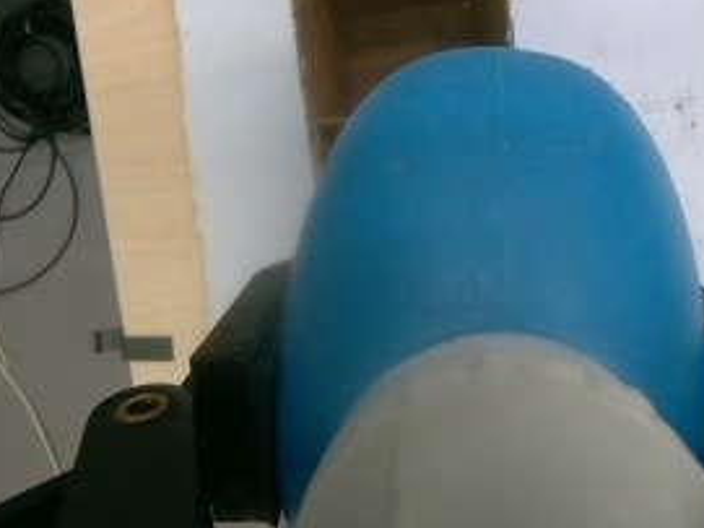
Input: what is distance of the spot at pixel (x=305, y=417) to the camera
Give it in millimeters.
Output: 74 millimeters
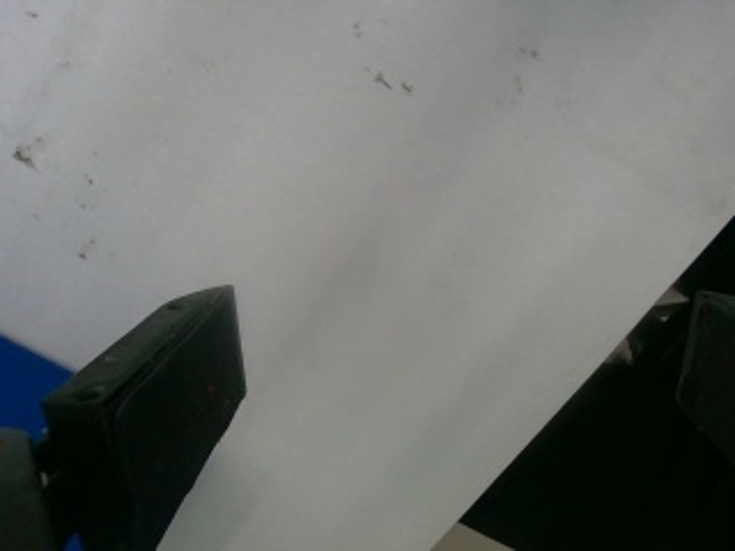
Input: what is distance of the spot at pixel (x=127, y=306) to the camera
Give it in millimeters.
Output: 234 millimeters
